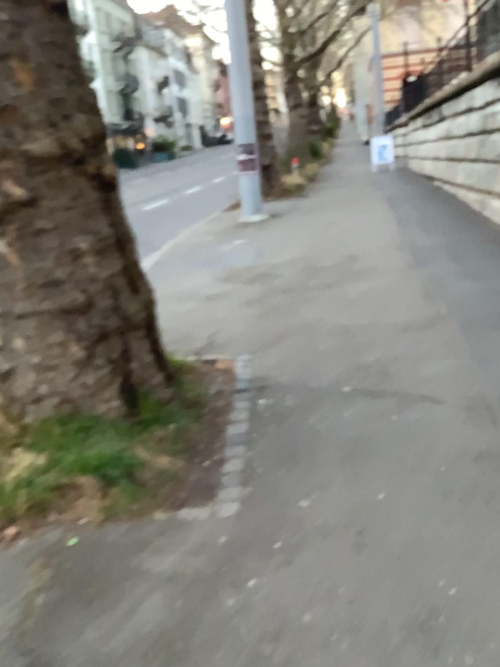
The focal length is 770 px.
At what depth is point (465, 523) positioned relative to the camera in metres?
2.90

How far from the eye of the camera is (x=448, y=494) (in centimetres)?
314

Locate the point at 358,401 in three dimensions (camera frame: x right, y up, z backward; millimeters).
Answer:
(598, -377, -4272)

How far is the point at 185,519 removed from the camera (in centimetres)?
323

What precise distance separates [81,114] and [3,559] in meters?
2.16

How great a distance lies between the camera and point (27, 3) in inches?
143

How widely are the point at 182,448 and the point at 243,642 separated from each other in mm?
1631

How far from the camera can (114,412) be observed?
4017 millimetres

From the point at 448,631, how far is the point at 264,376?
2657 millimetres

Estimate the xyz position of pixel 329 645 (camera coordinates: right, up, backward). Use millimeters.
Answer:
(238, -935, -2320)

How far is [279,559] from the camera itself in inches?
112

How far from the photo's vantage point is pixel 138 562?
115 inches

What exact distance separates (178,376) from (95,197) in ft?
4.47

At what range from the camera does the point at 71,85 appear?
12.6 ft

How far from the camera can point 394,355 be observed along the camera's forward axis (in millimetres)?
4928

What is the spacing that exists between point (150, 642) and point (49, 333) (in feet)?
6.00

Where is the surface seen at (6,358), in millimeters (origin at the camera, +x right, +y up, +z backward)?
(-1217, -126, -3876)

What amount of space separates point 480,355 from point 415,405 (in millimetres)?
871
